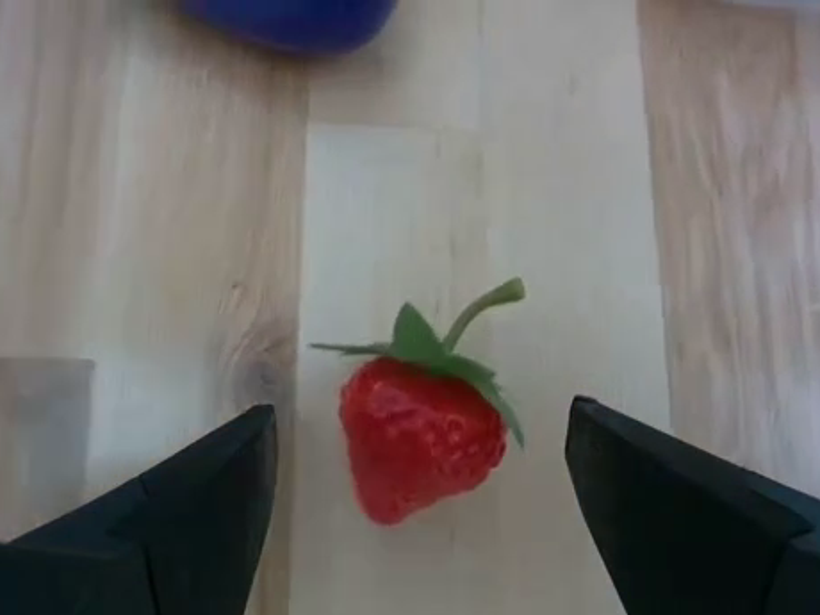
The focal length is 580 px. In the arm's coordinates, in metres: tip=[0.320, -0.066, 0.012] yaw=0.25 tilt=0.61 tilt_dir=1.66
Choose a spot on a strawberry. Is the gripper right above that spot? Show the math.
Strawberry: pixel (418, 425)
Spot straight below the gripper: (419, 427)
Offset right in the picture ≈ -0.002 m
Offset up in the picture ≈ 0.000 m
Picture right, in the arm's axes = (cos(yaw), sin(yaw)) = (cos(0.25), sin(0.25)) = (0.969, 0.247)
Picture up, in the arm's axes = (-sin(yaw), cos(yaw)) = (-0.247, 0.969)
Move = offset right × picture right + offset up × picture up = -0.002 × (0.969, 0.247) + 0.000 × (-0.247, 0.969) = (-0.002, 0.000) m
New position = tip + move = (0.320, -0.066) + (-0.002, 0.000) = (0.318, -0.066) m
Length of the move = √((-0.002)² + 0.000²) = 0.002 m
Lined up (within 0.02 m)? 0.002 < 0.02, so yes
